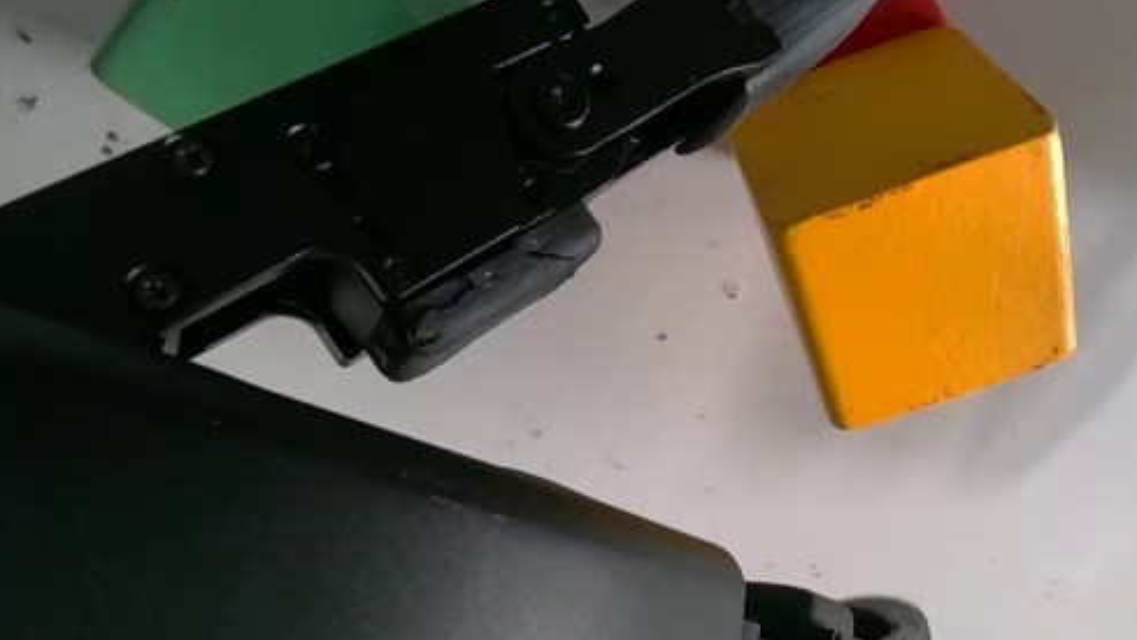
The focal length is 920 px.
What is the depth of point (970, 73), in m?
0.151
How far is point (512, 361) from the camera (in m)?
0.272
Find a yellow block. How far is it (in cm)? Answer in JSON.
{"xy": [905, 166], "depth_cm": 13.8}
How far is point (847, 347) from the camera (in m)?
0.152
